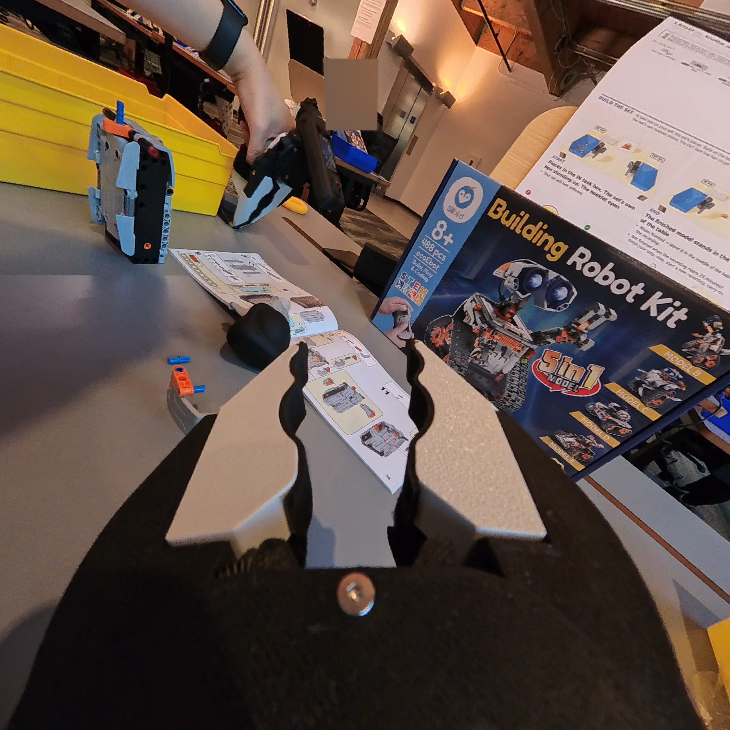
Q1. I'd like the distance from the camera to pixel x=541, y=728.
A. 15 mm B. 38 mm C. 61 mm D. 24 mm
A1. B.

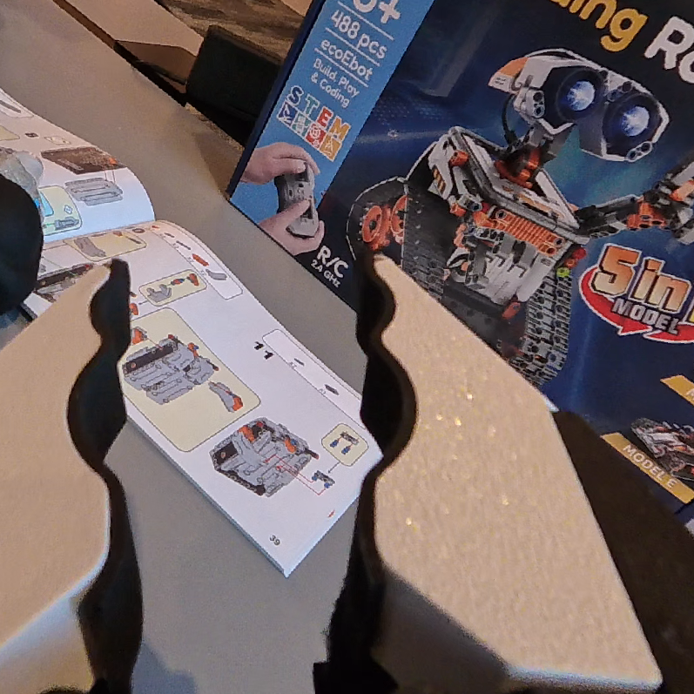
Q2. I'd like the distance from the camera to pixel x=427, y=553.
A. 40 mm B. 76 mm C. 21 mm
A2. B.

